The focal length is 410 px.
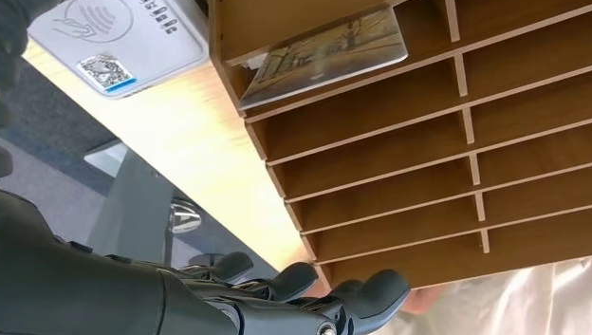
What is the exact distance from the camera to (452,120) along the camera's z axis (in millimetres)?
220

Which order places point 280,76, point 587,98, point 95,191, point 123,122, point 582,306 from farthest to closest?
point 95,191
point 582,306
point 123,122
point 587,98
point 280,76

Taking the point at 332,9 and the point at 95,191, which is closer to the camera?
the point at 332,9

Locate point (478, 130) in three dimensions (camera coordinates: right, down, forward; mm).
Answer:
(92, -18, 210)

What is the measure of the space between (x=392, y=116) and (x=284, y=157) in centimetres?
5.7

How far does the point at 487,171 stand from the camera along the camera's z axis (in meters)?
0.223

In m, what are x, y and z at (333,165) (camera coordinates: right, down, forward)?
(0.021, -0.001, 0.230)

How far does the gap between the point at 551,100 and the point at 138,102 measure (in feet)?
0.843

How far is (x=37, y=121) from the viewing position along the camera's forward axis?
1352 millimetres

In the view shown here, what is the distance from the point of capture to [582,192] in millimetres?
223

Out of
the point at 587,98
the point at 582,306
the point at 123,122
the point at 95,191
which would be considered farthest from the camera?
the point at 95,191

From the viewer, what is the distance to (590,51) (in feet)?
0.601

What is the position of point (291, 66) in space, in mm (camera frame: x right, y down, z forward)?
(-2, -37, 153)

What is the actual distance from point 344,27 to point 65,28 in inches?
5.79

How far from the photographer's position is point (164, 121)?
314 millimetres

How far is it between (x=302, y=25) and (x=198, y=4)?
78 mm

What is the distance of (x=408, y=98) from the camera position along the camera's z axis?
20.6 cm

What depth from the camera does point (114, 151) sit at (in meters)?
1.482

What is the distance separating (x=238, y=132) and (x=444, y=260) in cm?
18.3

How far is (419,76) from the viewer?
8.30 inches

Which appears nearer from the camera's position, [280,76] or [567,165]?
[280,76]

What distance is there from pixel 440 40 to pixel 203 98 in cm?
17.6

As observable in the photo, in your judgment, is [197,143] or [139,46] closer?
[139,46]
